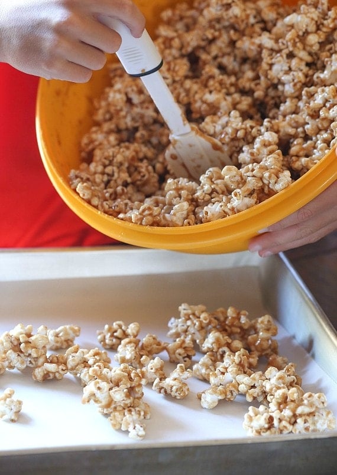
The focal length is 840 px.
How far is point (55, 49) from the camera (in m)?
0.828
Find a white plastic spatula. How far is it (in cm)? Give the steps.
Pixel: (182, 134)
Endpoints: (111, 17), (204, 171)
Apparent size = √((204 − 111)² + (171 − 17)²) = 180 px
Physical size ≈ 20.2 cm
Distance from the camera = focal length × physical size / apparent size = 840 × 20.2 / 180 = 94.3 cm
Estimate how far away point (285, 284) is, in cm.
93.8
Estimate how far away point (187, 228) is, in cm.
85.1
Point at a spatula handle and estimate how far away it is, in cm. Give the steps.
Pixel: (149, 73)
Endpoints: (109, 16), (185, 133)
Apparent size = √((185 − 109)² + (133 − 16)²) = 140 px
Physical size ≈ 14.8 cm
Distance from the camera = focal length × physical size / apparent size = 840 × 14.8 / 140 = 88.8 cm
